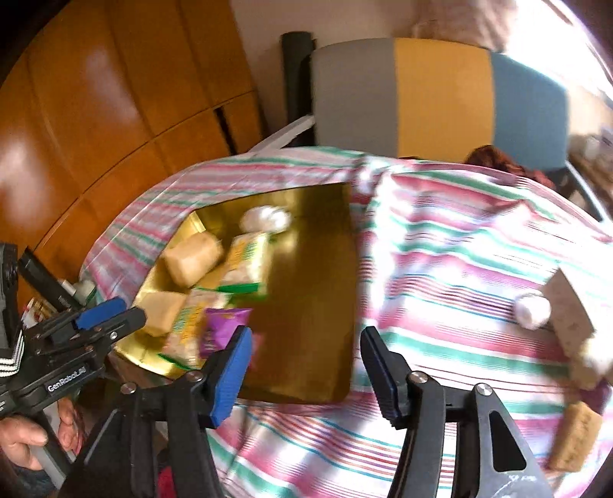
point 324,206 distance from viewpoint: 0.34 metres
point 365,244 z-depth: 0.28 metres
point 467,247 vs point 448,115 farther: point 448,115
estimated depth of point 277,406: 0.17 metres
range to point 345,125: 0.86 metres
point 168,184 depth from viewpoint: 0.67 metres
